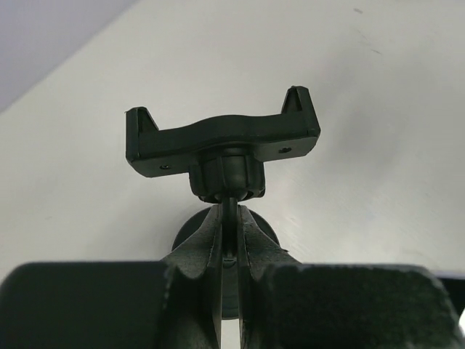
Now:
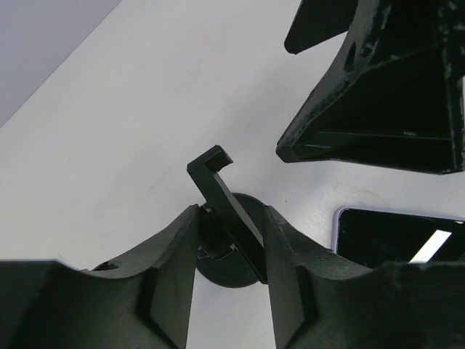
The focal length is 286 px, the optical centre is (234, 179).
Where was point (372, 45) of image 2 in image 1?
moved
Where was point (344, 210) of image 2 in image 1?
hidden
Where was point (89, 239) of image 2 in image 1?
hidden
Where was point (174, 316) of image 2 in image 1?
on the gripper
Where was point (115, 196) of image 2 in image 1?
hidden
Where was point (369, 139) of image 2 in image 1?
moved
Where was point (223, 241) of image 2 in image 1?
moved
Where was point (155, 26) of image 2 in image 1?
[169, 55]
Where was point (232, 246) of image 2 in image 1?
moved
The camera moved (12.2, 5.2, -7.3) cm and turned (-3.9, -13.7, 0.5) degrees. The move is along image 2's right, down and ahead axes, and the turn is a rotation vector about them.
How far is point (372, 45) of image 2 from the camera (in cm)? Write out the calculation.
Match in image 1: it moved, so can't triangulate
Depth ≈ 7.7 cm
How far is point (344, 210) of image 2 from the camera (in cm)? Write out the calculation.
Match in image 1: hidden, so can't triangulate
Depth ≈ 33.2 cm
